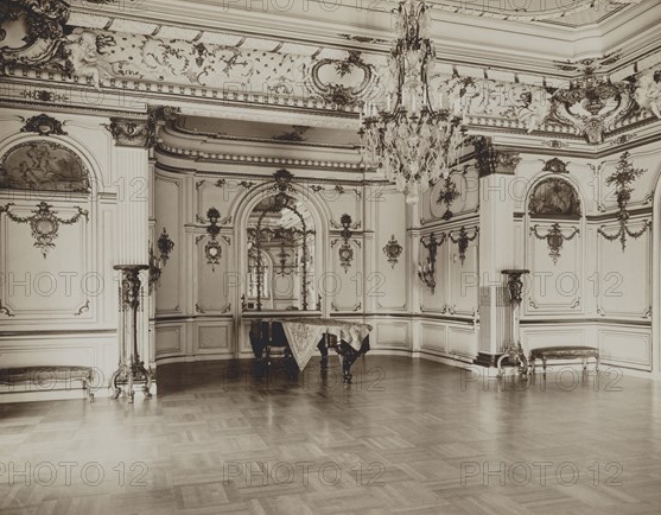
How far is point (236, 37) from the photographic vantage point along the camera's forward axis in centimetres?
656

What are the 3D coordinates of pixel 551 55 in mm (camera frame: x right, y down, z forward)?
(2743, -2514, 7337)

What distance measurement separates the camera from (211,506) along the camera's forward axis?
324cm

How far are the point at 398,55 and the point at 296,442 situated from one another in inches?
146

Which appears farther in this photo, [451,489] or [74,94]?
[74,94]

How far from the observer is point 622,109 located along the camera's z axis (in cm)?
792

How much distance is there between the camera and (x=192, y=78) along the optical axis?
6824mm

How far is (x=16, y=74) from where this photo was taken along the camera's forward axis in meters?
6.20

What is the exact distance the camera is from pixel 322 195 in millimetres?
10597

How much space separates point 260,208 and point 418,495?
757cm

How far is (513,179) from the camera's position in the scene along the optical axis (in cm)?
813

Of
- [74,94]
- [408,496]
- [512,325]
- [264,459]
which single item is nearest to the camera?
[408,496]

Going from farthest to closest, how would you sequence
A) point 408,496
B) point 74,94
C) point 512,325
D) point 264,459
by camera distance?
point 512,325, point 74,94, point 264,459, point 408,496

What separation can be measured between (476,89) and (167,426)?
5531mm

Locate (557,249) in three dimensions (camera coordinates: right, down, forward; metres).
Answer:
(3.24, -0.11, 8.41)

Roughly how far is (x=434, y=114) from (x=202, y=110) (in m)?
2.90

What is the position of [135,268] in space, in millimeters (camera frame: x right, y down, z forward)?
(-2044, 119, 6254)

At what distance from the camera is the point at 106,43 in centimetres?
636

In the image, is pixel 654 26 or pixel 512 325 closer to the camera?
pixel 654 26

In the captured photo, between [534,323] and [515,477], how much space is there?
4.90 metres

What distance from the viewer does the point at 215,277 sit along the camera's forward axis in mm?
9950

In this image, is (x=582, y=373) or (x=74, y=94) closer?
(x=74, y=94)

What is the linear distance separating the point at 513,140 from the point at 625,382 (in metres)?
3.46
